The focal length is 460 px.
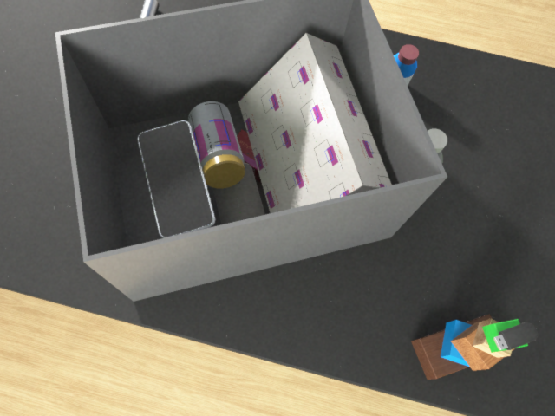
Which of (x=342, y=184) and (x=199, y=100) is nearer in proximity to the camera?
(x=342, y=184)

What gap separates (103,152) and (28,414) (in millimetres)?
886

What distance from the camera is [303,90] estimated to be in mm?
642

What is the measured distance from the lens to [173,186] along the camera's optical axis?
609 millimetres

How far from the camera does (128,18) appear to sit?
85.3cm

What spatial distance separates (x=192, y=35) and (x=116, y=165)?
24.7 cm

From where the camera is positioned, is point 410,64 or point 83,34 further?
point 410,64

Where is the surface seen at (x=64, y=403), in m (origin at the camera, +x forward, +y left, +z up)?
(1.189, 0.555, -0.510)

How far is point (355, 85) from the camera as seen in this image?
2.330 ft

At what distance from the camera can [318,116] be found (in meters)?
0.618

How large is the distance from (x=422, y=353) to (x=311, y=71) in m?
0.415

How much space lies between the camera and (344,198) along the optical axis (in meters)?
0.503

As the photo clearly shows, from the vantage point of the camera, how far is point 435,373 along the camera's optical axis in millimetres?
619

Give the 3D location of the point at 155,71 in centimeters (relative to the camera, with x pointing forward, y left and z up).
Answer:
(66.7, 17.7, 19.9)

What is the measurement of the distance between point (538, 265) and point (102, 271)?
63.5 cm

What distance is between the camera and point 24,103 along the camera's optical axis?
773mm

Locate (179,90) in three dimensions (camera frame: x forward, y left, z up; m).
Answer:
(0.721, 0.155, 0.185)

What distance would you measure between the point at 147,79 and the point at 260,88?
169 millimetres

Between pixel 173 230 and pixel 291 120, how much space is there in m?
0.226

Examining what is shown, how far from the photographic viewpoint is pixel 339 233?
620mm
